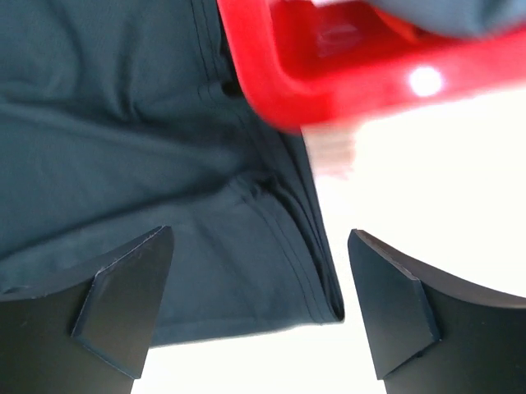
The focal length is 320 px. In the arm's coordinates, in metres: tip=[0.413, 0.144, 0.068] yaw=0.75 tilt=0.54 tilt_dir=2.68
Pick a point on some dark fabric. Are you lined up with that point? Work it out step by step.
Dark fabric: pixel (455, 18)
Going straight down, the gripper lands at: (275, 199)
Offset right in the picture ~ 0.060 m
Offset up in the picture ~ 0.085 m
Picture right, in the arm's axes = (cos(yaw), sin(yaw)) = (cos(0.75), sin(0.75)) = (0.732, 0.682)
Picture up, in the arm's axes = (-sin(yaw), cos(yaw)) = (-0.682, 0.732)
Move = offset right * picture right + offset up * picture up = 0.060 * (0.732, 0.682) + 0.085 * (-0.682, 0.732) = (-0.014, 0.103) m
New position = tip + move = (0.413, 0.144) + (-0.014, 0.103) = (0.399, 0.247) m
Distance to move = sqrt((-0.014)**2 + 0.103**2) = 0.104 m
Lined up (within 0.02 m)? 0.104 >= 0.02, so no
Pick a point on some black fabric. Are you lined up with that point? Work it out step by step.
Black fabric: pixel (128, 139)
Going straight down, the gripper lands at: (275, 199)
Offset right in the picture ~ -0.090 m
Offset up in the picture ~ 0.032 m
Picture right, in the arm's axes = (cos(yaw), sin(yaw)) = (cos(0.75), sin(0.75)) = (0.732, 0.682)
Picture up, in the arm's axes = (-sin(yaw), cos(yaw)) = (-0.682, 0.732)
Move = offset right * picture right + offset up * picture up = -0.090 * (0.732, 0.682) + 0.032 * (-0.682, 0.732) = (-0.088, -0.038) m
New position = tip + move = (0.413, 0.144) + (-0.088, -0.038) = (0.325, 0.106) m
Distance to move = sqrt((-0.088)**2 + (-0.038)**2) = 0.096 m
Lined up (within 0.02 m)? 0.096 >= 0.02, so no
